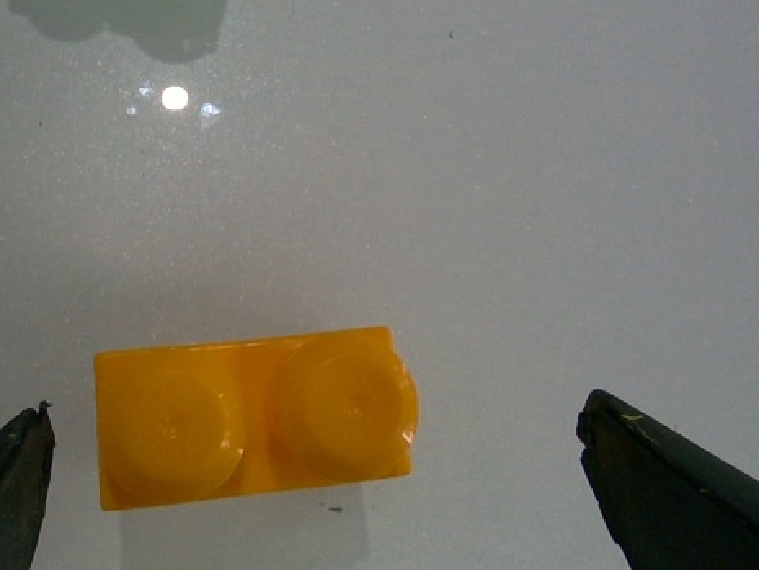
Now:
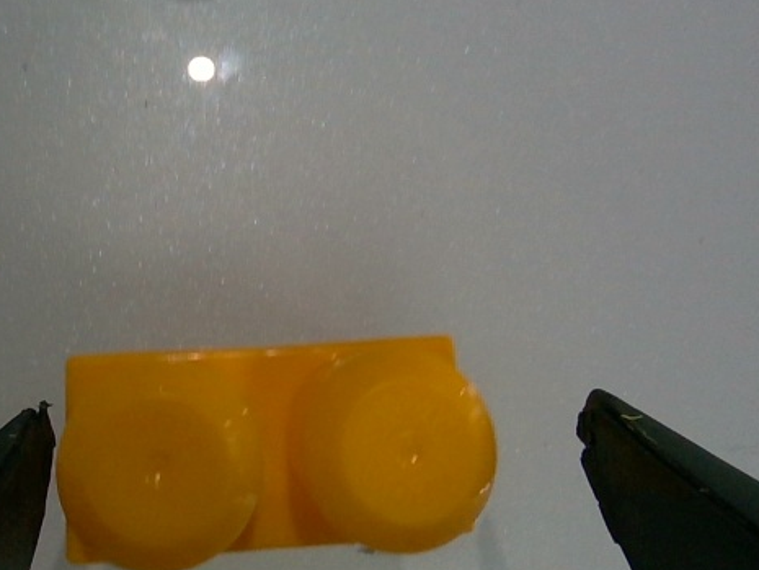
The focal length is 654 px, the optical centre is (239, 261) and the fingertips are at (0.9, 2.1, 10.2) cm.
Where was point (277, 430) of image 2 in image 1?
[257, 400]
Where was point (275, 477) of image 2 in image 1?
[257, 435]
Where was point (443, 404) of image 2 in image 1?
[378, 372]
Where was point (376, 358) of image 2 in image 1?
[329, 342]
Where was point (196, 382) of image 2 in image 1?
[197, 366]
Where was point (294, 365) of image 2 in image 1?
[268, 352]
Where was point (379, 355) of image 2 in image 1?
[332, 340]
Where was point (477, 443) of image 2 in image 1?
[404, 401]
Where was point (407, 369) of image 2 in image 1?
[352, 349]
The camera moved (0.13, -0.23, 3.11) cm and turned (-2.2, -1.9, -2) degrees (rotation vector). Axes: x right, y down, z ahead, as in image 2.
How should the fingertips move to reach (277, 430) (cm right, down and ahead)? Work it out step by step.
Match in image 1: (257, 400)
Lens distortion: small
Corrected for the turn = (257, 400) rotated by (2.2, 1.9, 2) degrees = (274, 375)
Disparity in y = 375 - 430 = -55 px
Pixels from centre = 375 - 261 = 114 px
Depth = (focal length * move down - pixels from centre * move ahead) / disparity = (654 * (-0.23) - 114 * 3.11) / (-55) = (-150.42 - 354.54) / (-55) = -504.96 / (-55) = 9.2 cm
Right of the camera = (x - centre x) * depth / focal length = (277 - 239) * 9.2 / 654 = 0.5 cm
Down from the camera = (y - centre y) * depth / focal length = (430 - 261) * 9.2 / 654 = 2.4 cm
From the fingertips = (right, down, depth) - fingertips = (0.5, 2.4, 9.2) - (0.9, 2.1, 10.2) = (-0.4, 0.3, -1.0) cm
Between the fingers? yes
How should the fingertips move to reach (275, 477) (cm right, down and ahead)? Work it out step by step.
Match in image 1: (257, 435)
Lens distortion: small
Corrected for the turn = (257, 435) rotated by (2.2, 1.9, 2) degrees = (273, 409)
Disparity in y = 409 - 477 = -68 px
Pixels from centre = 409 - 261 = 148 px
Depth = (focal length * move down - pixels from centre * move ahead) / disparity = (654 * (-0.23) - 148 * 3.11) / (-68) = (-150.42 - 460.28) / (-68) = -610.7 / (-68) = 9.0 cm
Right of the camera = (x - centre x) * depth / focal length = (275 - 239) * 9.0 / 654 = 0.5 cm
Down from the camera = (y - centre y) * depth / focal length = (477 - 261) * 9.0 / 654 = 3.0 cm
From the fingertips = (right, down, depth) - fingertips = (0.5, 3.0, 9.0) - (0.9, 2.1, 10.2) = (-0.4, 0.9, -1.2) cm
Between the fingers? yes
